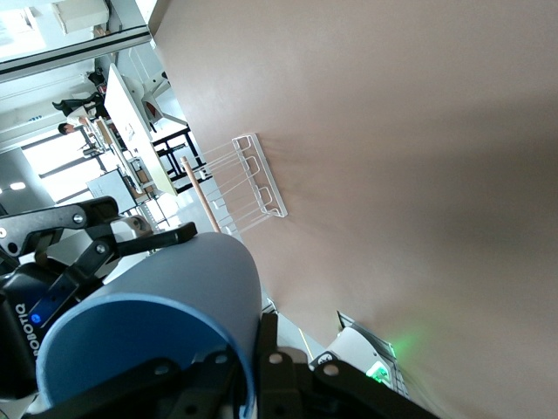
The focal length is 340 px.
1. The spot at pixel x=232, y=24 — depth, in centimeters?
66.2
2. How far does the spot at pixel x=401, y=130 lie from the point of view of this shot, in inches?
17.6
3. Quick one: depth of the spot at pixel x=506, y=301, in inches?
17.3
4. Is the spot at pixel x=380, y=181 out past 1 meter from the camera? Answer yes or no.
No
